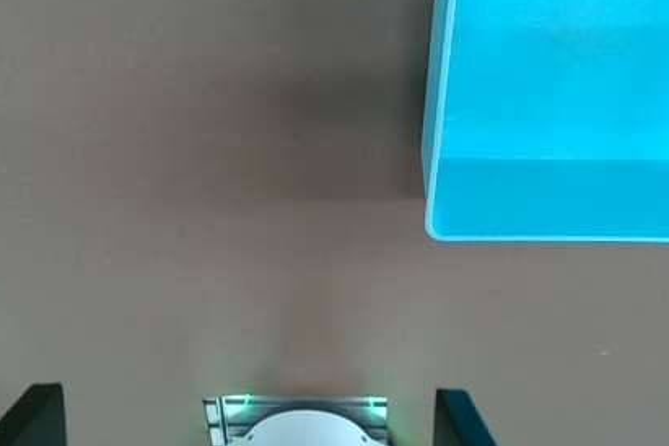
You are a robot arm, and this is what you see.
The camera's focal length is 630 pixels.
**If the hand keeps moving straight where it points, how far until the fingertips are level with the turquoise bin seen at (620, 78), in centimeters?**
About 32.1 cm.

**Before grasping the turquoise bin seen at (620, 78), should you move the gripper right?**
Yep.

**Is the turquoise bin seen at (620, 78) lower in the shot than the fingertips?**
Nope.

